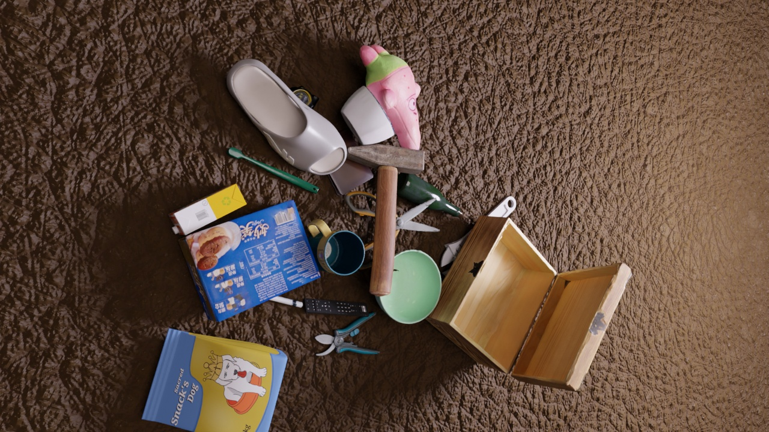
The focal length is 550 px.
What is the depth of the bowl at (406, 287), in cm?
114.6
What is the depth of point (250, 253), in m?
0.95
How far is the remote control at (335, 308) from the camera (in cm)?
110.0
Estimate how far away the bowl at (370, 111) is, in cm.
109.1
